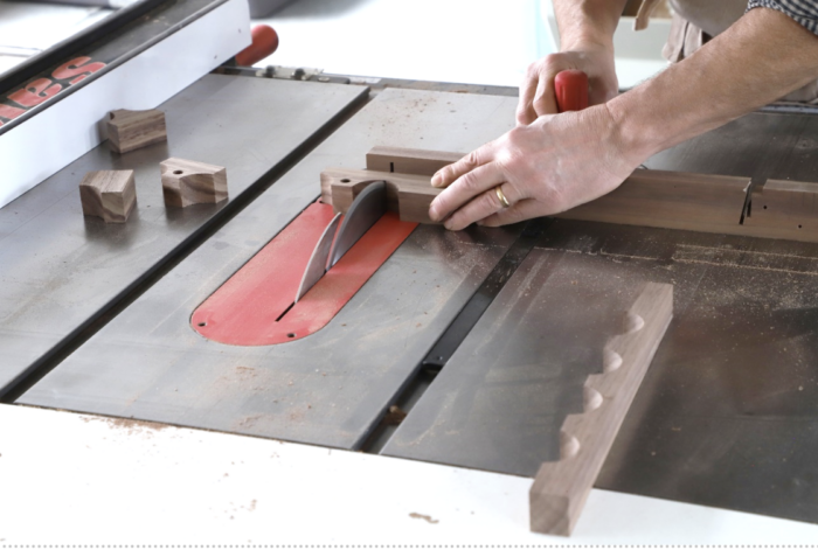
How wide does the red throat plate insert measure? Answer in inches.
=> 3.5 inches.
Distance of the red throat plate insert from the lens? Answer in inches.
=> 50.3 inches.
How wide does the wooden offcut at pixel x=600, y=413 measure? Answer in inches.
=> 1.1 inches.
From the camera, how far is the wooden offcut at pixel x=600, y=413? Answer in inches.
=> 40.6 inches.
